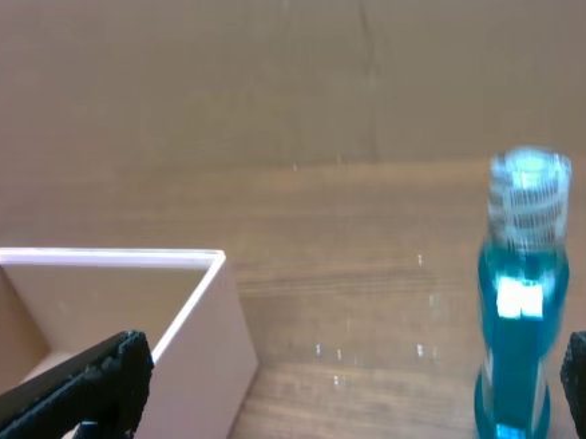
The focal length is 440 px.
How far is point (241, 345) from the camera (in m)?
0.289
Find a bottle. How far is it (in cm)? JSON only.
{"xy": [522, 256], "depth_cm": 17.8}
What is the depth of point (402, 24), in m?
0.541
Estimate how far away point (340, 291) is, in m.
0.388
